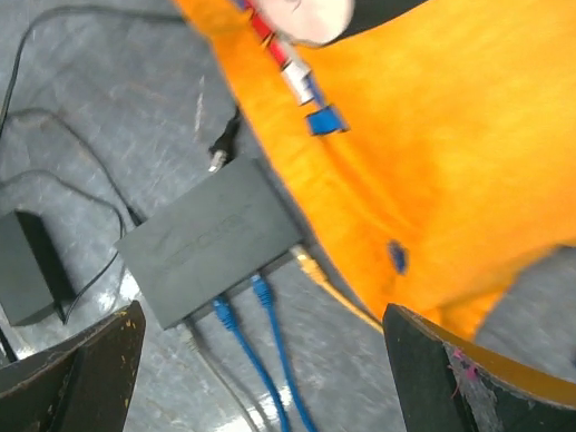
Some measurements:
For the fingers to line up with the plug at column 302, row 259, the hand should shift 35 mm right.
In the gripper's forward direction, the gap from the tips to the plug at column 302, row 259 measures 181 mm.
